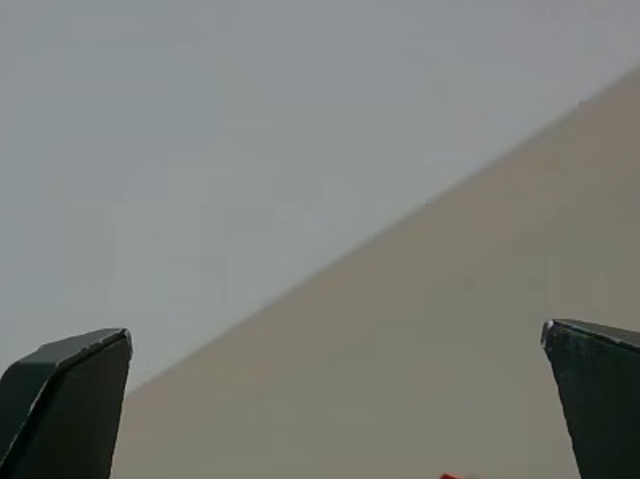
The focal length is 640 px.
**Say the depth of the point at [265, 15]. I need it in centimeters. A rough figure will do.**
Looks like 60cm.

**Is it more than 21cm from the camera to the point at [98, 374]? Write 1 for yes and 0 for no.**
0

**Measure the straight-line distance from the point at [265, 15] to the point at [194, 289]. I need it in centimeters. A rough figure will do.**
My estimate is 30cm.

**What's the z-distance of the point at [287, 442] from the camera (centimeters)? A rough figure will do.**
I'd say 44cm.

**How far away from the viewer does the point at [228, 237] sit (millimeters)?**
About 690mm.

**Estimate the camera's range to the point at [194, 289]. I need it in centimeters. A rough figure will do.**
Somewhere near 72cm.

